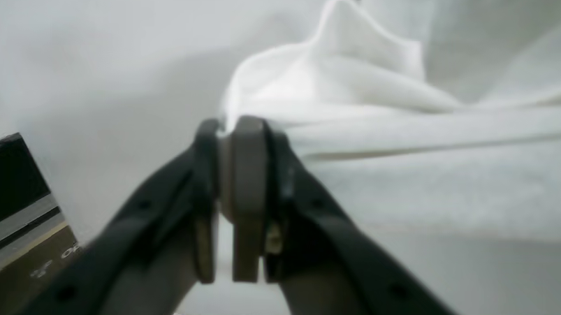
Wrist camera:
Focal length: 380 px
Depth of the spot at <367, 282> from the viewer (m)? 0.066m
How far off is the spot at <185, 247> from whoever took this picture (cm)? 8.8cm
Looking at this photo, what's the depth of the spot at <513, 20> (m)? 0.117m
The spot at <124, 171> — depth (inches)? 9.3in
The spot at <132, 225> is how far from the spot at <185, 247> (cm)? 1.8cm
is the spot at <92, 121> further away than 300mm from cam no
